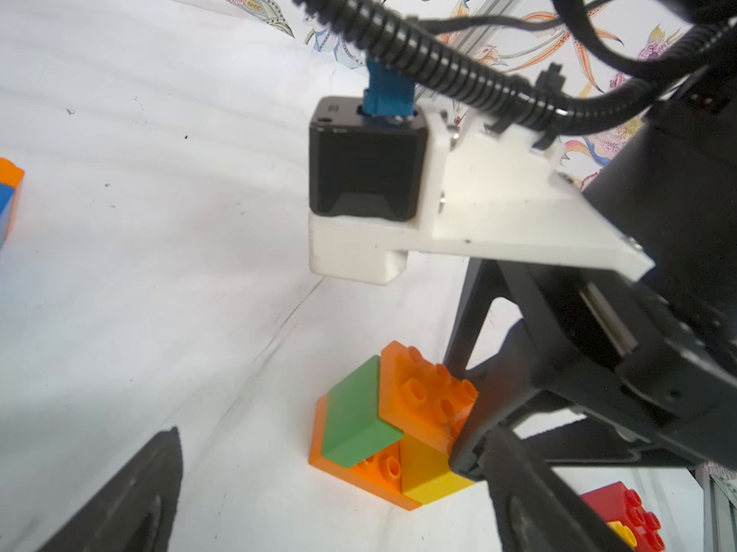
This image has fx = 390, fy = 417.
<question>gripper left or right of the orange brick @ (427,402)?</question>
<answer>left</answer>
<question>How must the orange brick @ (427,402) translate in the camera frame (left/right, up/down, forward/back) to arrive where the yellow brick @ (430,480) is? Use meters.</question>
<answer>right 0.006, down 0.040 and forward 0.018</answer>
